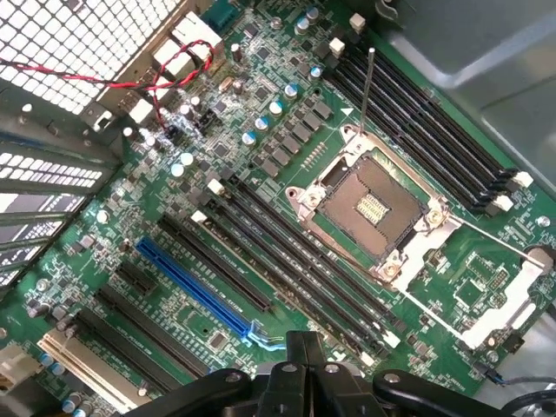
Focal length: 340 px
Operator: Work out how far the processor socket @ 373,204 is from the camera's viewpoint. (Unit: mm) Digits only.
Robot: 233
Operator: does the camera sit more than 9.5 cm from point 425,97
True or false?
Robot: True.
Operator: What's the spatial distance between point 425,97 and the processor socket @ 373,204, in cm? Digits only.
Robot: 8.0
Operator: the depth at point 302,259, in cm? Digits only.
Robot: 22.8
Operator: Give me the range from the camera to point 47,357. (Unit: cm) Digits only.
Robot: 21.5
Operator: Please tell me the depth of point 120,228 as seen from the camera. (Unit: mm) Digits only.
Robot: 225
